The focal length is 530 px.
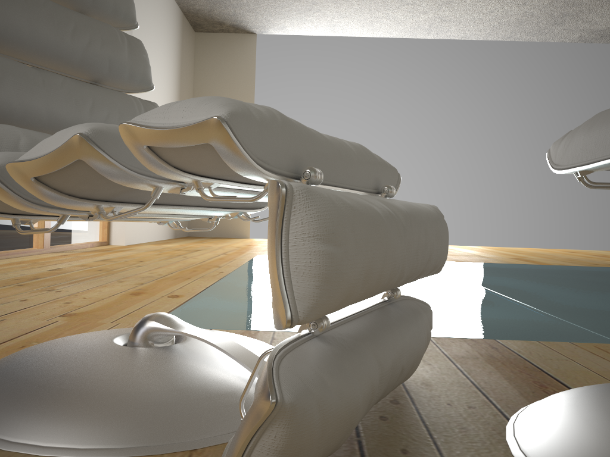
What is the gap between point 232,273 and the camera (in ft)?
8.02

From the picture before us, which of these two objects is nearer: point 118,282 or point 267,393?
point 267,393

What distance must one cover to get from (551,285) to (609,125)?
1.94 m

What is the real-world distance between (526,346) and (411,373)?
508 millimetres

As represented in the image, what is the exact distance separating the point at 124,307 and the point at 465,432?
107cm

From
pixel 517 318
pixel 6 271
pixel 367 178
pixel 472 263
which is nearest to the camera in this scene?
pixel 367 178

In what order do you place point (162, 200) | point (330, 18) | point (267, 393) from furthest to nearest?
point (330, 18)
point (162, 200)
point (267, 393)

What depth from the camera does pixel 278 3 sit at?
540cm

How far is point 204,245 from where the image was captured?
4584mm

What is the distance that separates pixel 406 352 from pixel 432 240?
159mm

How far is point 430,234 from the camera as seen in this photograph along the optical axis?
28.7 inches

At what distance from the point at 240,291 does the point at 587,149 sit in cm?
137

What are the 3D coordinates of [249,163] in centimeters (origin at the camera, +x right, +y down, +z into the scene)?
(-5, -5, 49)

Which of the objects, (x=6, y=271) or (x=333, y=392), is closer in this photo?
(x=333, y=392)

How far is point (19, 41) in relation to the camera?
0.92 meters

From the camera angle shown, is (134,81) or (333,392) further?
(134,81)

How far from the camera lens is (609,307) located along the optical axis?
1.77 meters

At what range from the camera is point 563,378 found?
94 centimetres

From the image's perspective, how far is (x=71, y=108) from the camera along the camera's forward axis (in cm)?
93

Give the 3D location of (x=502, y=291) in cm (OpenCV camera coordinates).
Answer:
(79, 32, 212)

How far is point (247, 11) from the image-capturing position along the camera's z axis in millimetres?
5616

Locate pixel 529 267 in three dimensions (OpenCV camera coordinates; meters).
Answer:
(1.43, 0.35, 3.37)

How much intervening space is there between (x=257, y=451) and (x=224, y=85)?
6.19m
